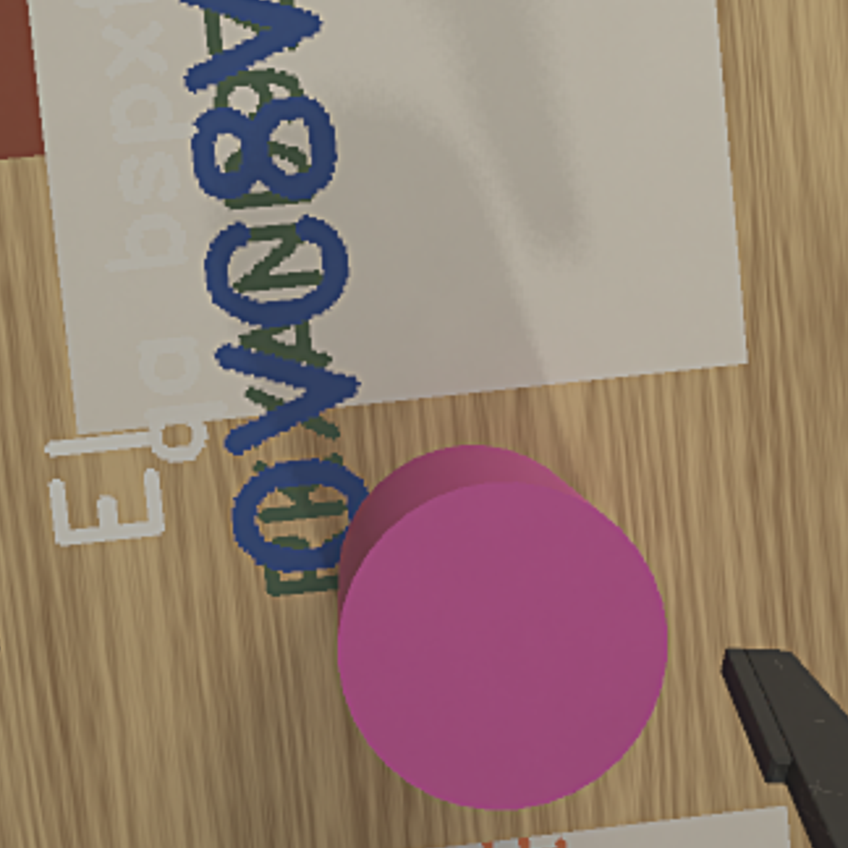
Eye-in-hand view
gripper advance needed to reach the point at (543, 40): 0.06m
the cylinder near (495, 629) left or right of hand: Right
claw alignment to the point at (106, 726): 0.04m left, then 0.03m down
the point at (543, 40) horizontal offset from tool tip: 0.03m right
